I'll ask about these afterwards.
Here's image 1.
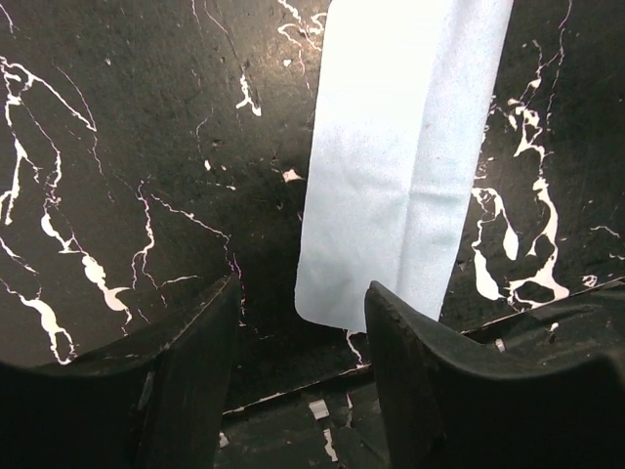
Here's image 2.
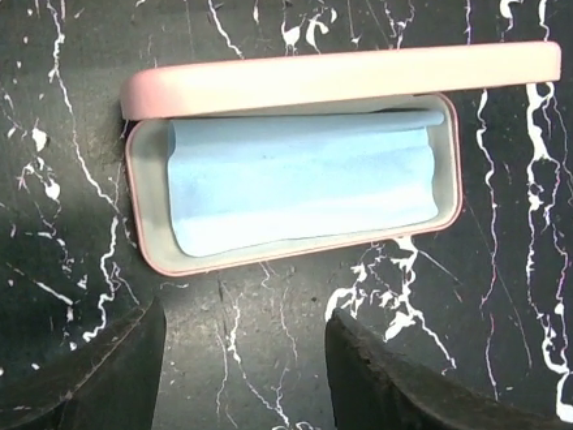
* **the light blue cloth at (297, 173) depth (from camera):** 9.7 inches.
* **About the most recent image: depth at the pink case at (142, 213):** 8.8 inches.
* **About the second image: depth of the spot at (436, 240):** 11.1 inches.
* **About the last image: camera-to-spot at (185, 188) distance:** 8.9 inches.
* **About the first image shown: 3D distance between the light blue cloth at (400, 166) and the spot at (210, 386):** 4.2 inches.
